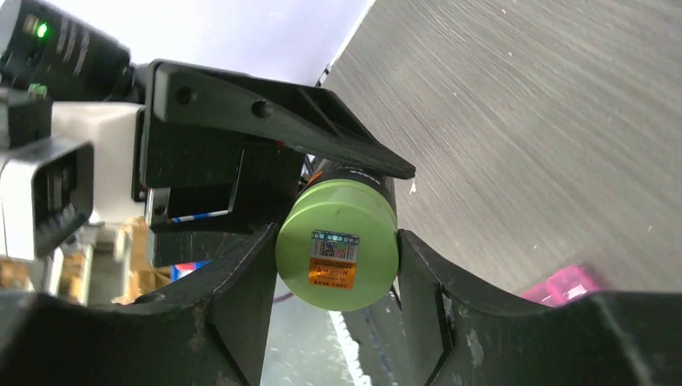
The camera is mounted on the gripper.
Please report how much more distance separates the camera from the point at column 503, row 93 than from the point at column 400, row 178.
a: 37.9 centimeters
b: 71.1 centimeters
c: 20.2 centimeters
c: 20.2 centimeters
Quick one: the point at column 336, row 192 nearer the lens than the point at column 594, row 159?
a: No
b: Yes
b: Yes
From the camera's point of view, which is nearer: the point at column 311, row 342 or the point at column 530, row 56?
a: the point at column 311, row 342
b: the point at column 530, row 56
b: the point at column 530, row 56
